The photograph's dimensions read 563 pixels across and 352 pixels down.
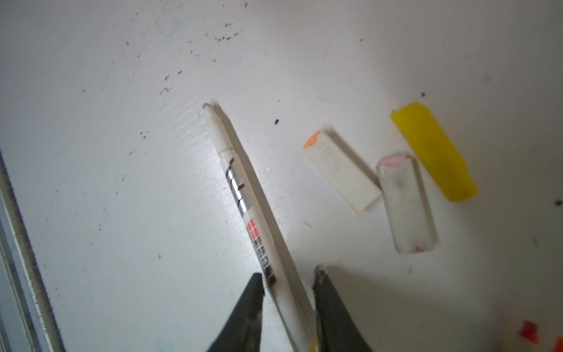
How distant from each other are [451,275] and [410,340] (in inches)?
1.33

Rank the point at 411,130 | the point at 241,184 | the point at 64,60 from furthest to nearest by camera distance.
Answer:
the point at 64,60, the point at 241,184, the point at 411,130

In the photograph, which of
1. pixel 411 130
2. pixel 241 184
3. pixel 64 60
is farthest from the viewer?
pixel 64 60

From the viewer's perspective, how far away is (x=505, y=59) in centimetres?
8.2

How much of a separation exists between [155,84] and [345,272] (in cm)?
14.5

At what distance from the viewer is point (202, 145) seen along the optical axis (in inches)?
4.38

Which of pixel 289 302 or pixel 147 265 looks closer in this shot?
pixel 289 302

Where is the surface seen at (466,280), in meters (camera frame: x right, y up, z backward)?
(0.076, -0.044, -0.084)

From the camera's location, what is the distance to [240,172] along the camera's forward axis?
0.105 metres

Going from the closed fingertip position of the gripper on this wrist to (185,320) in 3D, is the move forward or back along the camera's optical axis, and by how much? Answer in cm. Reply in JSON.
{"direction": "forward", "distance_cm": 2.0}

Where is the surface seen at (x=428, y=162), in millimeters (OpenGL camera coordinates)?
(58, 3, -82)

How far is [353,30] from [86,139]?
174mm

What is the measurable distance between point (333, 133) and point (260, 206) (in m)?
0.051

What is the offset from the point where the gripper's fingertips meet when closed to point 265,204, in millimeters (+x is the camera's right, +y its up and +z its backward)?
(-11, 34, -9)

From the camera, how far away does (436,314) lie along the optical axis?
87 millimetres

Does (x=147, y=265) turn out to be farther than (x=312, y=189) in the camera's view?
Yes

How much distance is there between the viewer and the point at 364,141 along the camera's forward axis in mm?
93

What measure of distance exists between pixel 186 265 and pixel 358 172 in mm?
107

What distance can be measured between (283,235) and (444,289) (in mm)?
74

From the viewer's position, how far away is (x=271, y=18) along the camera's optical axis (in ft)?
0.337

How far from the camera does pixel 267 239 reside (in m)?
0.101

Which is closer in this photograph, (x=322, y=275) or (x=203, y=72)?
(x=322, y=275)

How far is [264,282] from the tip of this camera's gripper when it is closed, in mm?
14

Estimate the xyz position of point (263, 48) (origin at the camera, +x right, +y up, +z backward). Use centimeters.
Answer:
(-1.3, 6.1, -10.4)

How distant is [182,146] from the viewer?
0.114 meters

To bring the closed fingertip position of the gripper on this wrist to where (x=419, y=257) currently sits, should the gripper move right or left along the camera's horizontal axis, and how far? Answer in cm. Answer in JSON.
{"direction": "right", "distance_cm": 5.9}

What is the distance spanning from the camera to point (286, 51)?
101mm
